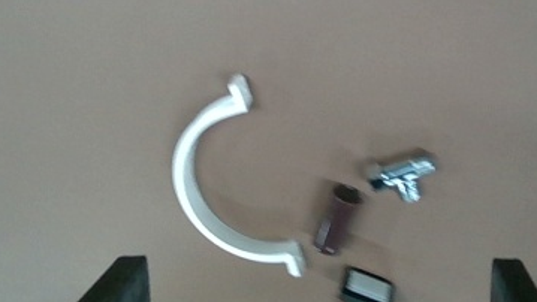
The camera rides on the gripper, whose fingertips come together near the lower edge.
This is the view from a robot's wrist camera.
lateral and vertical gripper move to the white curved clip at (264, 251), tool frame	left: 7.9cm, down: 14.5cm
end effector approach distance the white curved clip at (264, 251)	38.3cm
